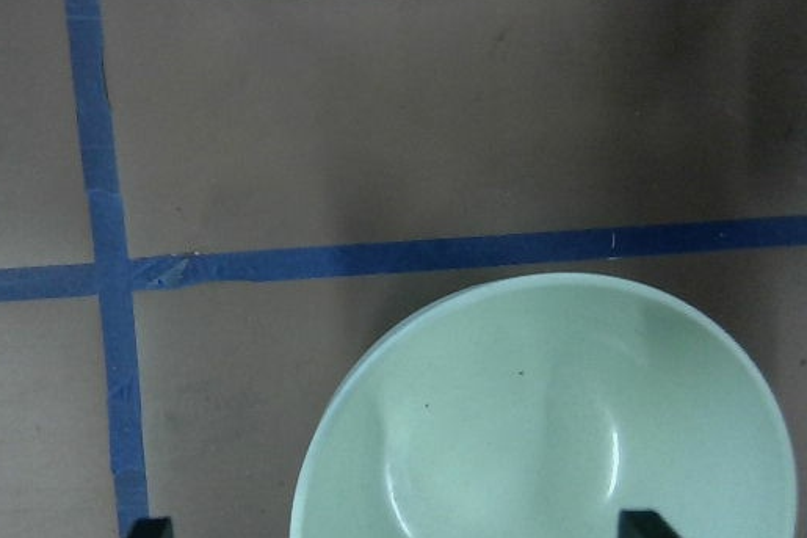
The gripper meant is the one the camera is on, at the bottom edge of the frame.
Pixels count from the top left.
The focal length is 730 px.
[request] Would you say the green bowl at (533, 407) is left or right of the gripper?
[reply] The answer is right.
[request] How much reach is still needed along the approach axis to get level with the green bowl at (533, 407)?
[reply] About 7.7 cm.
